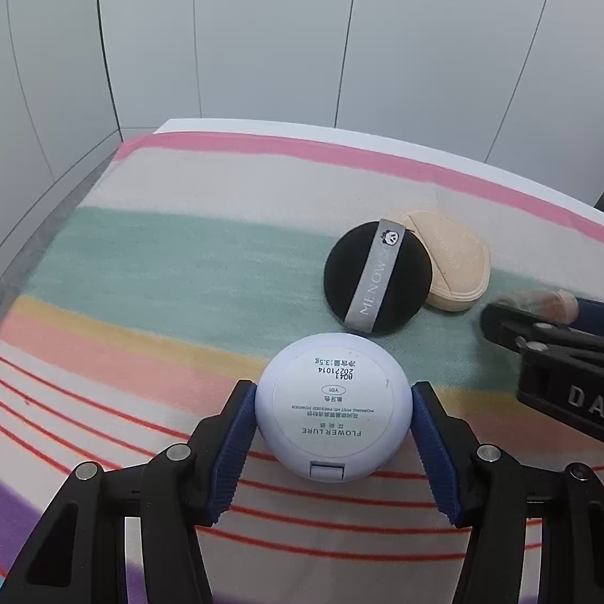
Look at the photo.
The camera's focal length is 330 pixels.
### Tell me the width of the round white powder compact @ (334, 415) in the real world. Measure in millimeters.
approximately 55 mm

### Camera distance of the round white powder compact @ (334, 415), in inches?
approximately 4.2 in

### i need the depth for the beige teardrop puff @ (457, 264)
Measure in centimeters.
approximately 16.8 cm

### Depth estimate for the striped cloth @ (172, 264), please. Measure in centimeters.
approximately 16.9 cm

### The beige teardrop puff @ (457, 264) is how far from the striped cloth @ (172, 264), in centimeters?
approximately 15.7 cm

